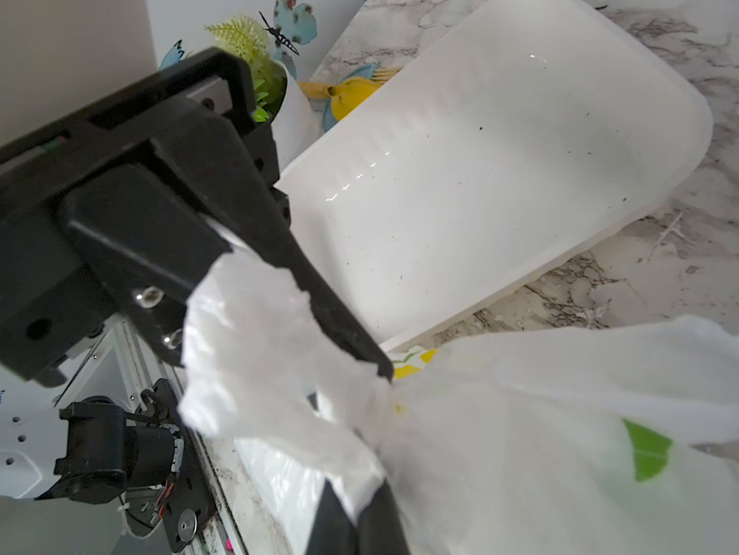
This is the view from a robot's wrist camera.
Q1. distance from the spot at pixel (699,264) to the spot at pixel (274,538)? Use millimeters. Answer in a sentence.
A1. The spot at pixel (699,264) and the spot at pixel (274,538) sit about 434 mm from each other.

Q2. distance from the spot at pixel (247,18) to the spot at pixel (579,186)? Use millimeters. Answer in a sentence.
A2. The spot at pixel (247,18) and the spot at pixel (579,186) sit about 385 mm from each other.

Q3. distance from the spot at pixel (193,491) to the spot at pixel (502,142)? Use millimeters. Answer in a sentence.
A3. The spot at pixel (193,491) and the spot at pixel (502,142) sit about 499 mm from each other.

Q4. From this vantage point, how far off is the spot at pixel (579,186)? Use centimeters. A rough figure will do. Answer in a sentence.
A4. In this image, the depth of the spot at pixel (579,186) is roughly 35 cm.

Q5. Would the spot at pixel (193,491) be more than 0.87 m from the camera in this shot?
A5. No

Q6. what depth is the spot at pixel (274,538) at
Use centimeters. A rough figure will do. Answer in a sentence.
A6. From the lens, the spot at pixel (274,538) is about 39 cm away.

